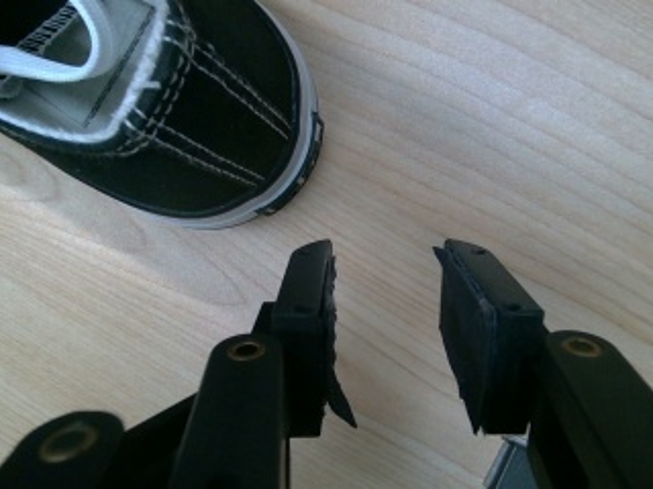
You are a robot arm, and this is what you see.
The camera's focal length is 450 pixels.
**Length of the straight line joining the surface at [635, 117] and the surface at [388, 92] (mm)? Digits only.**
81

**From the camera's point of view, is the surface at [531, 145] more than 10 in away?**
No

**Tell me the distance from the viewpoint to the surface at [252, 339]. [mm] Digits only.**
73

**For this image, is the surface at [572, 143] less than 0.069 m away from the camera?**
No

